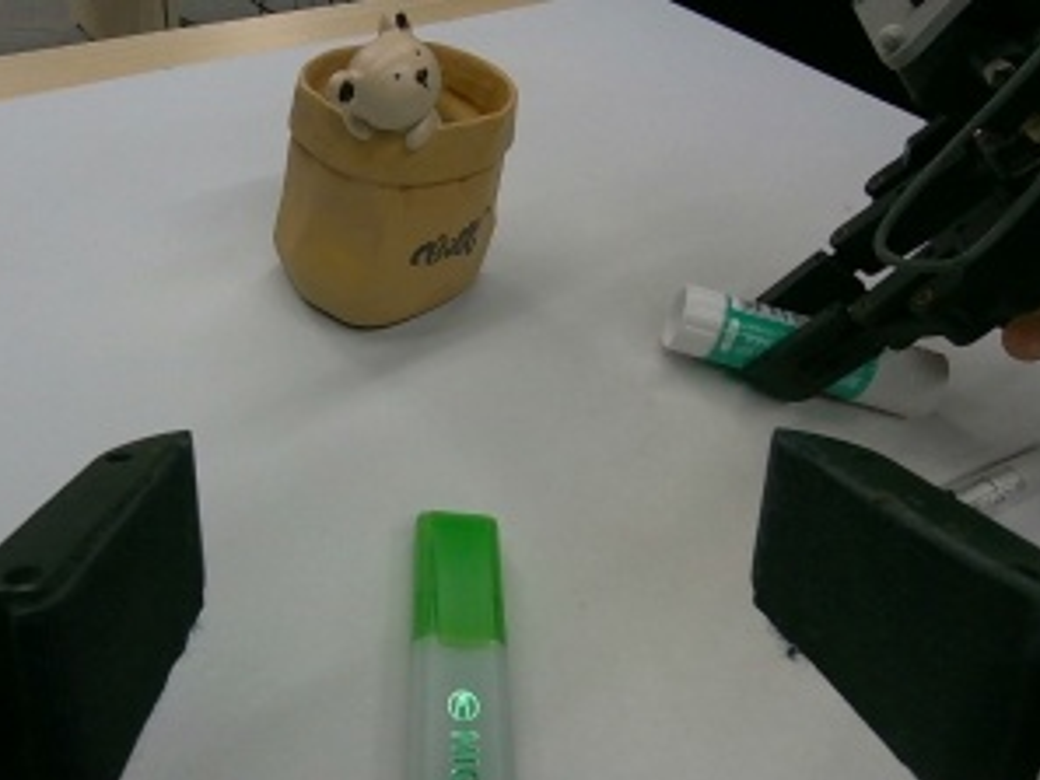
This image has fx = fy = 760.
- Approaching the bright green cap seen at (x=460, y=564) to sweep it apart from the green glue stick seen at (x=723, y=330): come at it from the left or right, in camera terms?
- right
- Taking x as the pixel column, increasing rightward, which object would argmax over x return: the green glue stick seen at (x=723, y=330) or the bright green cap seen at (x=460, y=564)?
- the green glue stick
